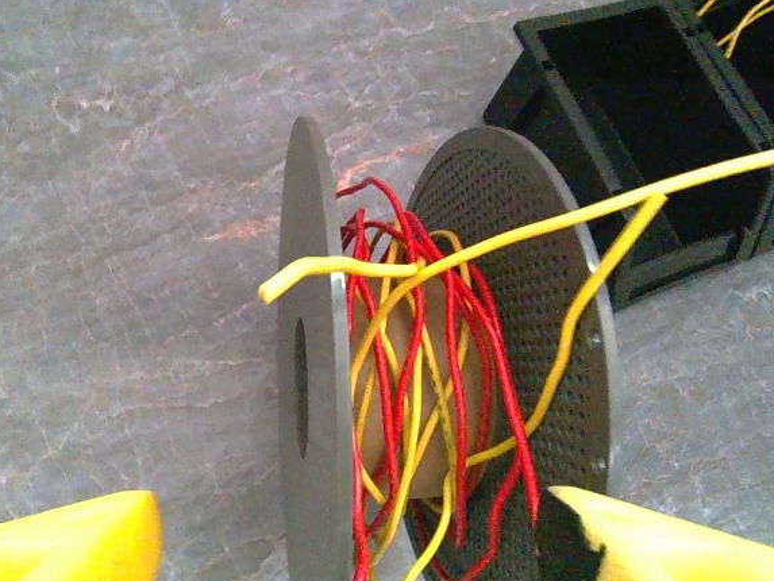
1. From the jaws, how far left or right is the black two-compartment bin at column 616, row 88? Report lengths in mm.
That's 203 millimeters right.
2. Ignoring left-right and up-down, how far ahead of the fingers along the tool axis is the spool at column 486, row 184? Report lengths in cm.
About 11.4 centimeters.
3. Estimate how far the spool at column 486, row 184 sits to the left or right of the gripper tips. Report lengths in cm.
For the spool at column 486, row 184: 4.9 centimeters right.
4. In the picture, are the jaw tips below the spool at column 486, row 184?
Yes.
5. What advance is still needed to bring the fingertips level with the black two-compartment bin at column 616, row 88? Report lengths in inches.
Roughly 14.2 inches.
